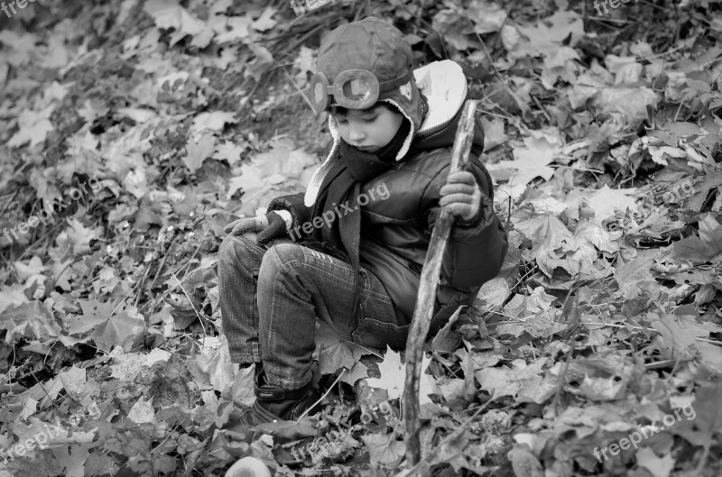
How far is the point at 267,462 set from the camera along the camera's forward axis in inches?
92.7

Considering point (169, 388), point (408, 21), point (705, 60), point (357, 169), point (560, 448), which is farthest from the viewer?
point (408, 21)

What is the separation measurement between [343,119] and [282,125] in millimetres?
1885

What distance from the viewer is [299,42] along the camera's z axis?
4.37 metres

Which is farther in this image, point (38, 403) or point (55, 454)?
point (38, 403)

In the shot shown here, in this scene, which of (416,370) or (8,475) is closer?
(416,370)

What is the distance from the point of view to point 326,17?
14.3ft

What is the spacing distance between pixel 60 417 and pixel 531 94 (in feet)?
9.68

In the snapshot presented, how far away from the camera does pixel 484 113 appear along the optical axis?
3850 millimetres

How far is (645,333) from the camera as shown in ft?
7.82

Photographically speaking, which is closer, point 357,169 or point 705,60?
point 357,169

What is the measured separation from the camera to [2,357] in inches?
133

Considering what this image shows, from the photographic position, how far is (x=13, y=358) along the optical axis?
337 centimetres

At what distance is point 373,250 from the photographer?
99.8 inches

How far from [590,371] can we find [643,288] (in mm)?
636

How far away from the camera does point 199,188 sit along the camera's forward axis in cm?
395

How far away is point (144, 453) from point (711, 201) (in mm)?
2543

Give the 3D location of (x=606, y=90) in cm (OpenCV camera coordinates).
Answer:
(132, -80, 362)

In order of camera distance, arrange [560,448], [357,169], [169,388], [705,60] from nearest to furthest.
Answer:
[560,448] < [357,169] < [169,388] < [705,60]

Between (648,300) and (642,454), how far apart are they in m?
0.78

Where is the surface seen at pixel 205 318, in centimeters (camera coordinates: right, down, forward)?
(-75, 38, 321)

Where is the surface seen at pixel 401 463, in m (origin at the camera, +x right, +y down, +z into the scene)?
(0.13, 0.75, 2.24)

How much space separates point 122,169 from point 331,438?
97.0 inches
